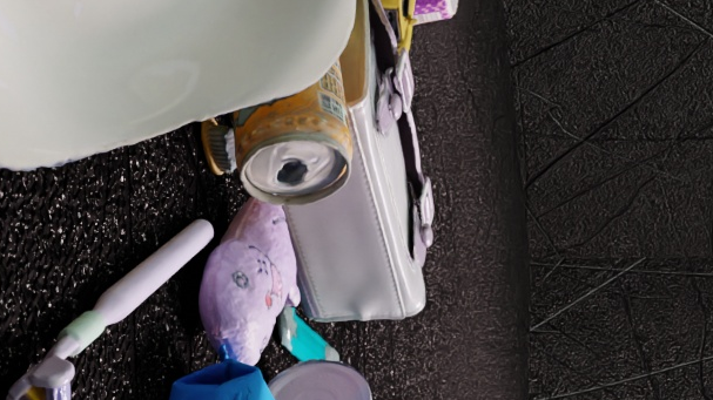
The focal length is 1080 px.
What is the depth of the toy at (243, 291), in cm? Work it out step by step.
Opposite edges: (285, 215), (207, 336)
True size ≈ 7.5 cm
Apparent size = sqrt((285 - 207)^2 + (336 - 215)^2) = 144 px
Distance from the camera = focal length * true size / apparent size = 1080 * 7.5 / 144 = 56.2 cm
